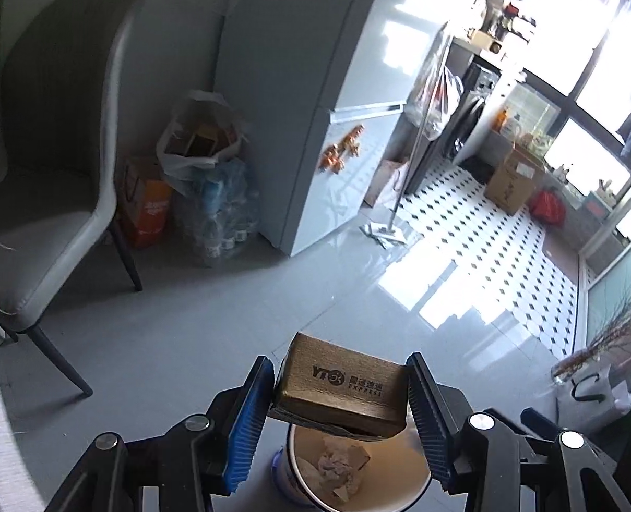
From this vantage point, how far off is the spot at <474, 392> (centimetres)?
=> 96.8 centimetres or so.
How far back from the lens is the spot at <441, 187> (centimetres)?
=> Roughly 193.1 centimetres from the viewpoint.
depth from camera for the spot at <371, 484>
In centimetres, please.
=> It's 50.8 centimetres away.
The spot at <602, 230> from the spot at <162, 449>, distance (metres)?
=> 2.999 metres or so.
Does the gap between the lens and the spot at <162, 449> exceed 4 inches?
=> Nope
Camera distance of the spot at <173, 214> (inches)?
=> 41.3 inches from the camera.
